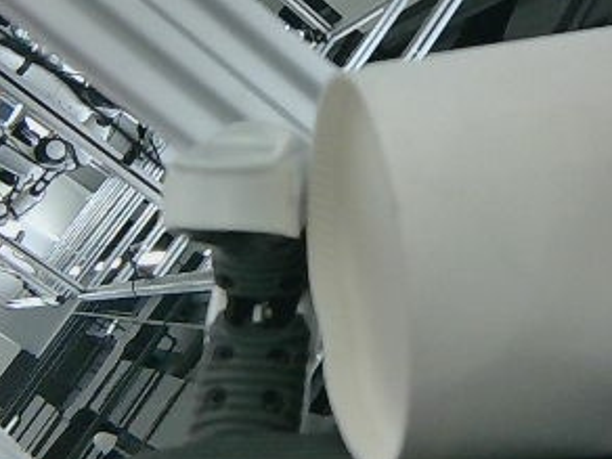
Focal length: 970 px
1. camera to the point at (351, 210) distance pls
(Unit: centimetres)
11.8 cm
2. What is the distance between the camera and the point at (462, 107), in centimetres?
10.9 cm
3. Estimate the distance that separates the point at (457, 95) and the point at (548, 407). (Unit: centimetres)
3.6 cm
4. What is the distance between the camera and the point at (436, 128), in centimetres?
10.8 cm
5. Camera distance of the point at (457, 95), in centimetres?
11.0 cm
